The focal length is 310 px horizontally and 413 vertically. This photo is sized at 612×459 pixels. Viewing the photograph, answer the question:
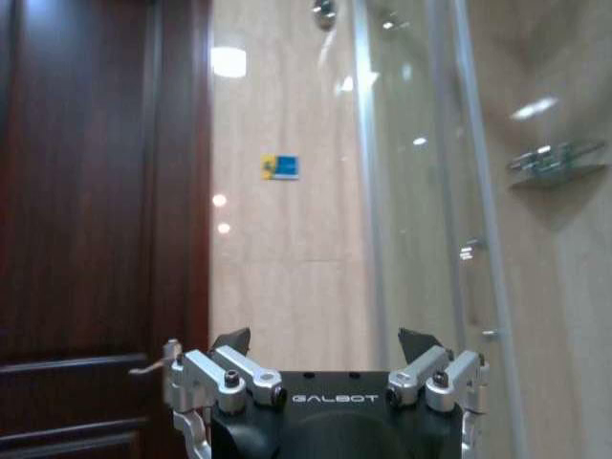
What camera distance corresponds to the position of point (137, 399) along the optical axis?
0.948m

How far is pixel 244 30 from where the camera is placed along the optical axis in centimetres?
111.1

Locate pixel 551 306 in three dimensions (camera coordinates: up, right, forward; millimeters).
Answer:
(-213, 969, 1238)

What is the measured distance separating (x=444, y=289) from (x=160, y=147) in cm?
96.2

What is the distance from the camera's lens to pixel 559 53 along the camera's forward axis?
49.54 inches

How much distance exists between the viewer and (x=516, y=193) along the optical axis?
4.287 ft

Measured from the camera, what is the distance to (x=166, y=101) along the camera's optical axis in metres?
1.101

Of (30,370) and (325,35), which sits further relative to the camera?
(325,35)

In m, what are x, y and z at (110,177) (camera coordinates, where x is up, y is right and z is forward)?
(0.145, -0.662, 1.026)

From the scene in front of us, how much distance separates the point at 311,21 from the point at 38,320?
1.177 m

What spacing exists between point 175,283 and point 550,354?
140.1cm

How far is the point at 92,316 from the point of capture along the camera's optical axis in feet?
3.138

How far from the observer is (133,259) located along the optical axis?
1.006 meters

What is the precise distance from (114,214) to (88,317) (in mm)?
254

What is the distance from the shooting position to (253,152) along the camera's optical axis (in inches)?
41.81

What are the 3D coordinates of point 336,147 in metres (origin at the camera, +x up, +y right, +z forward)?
(0.240, 0.097, 1.134)

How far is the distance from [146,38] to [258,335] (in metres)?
0.898

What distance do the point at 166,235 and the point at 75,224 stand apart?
0.911 ft

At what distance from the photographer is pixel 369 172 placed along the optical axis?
1.112 m
